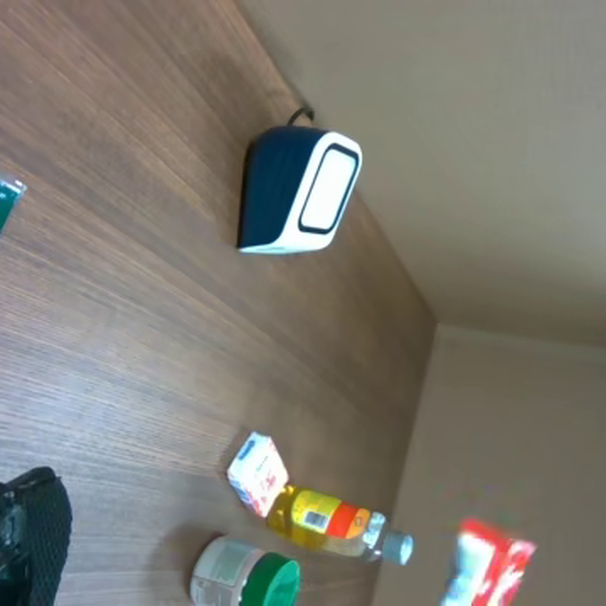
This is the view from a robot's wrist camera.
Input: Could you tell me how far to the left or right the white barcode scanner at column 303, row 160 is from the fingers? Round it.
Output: 6 centimeters left
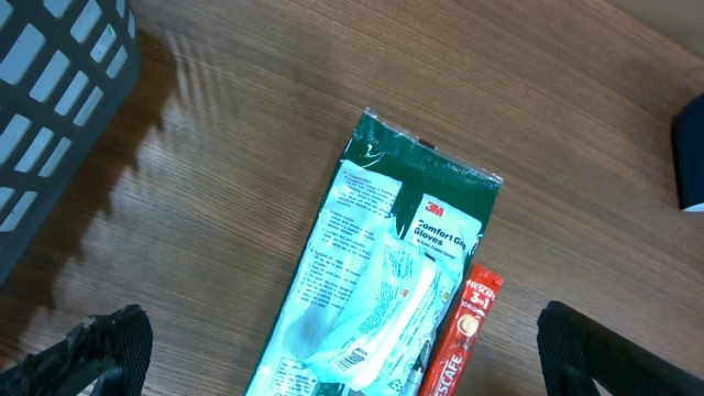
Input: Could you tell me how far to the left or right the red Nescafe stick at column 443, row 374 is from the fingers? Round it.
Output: 7 centimeters right
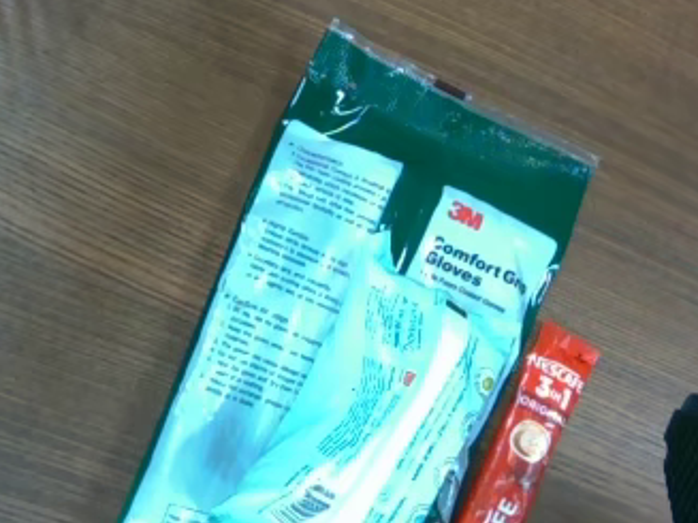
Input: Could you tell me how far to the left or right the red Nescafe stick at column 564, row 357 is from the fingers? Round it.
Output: 11 centimeters right
